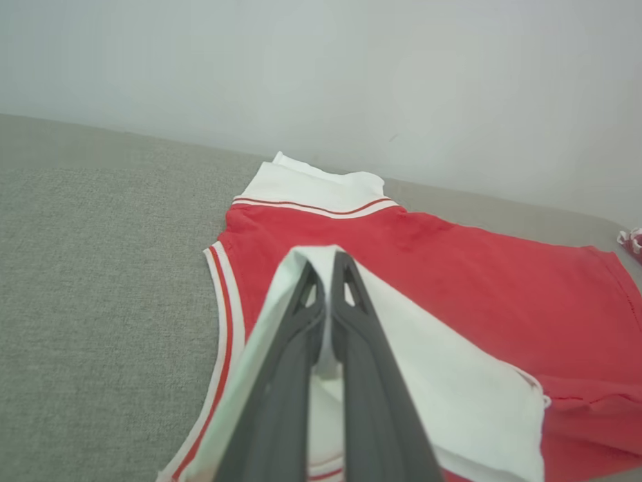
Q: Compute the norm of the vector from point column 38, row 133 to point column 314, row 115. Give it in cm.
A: 35.5
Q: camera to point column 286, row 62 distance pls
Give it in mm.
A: 482
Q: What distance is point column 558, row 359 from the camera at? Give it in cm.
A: 26.7
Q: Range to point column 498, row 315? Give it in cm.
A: 28.2
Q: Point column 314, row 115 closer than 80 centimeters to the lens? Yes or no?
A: Yes.
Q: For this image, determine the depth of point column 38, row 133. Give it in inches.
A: 12.5
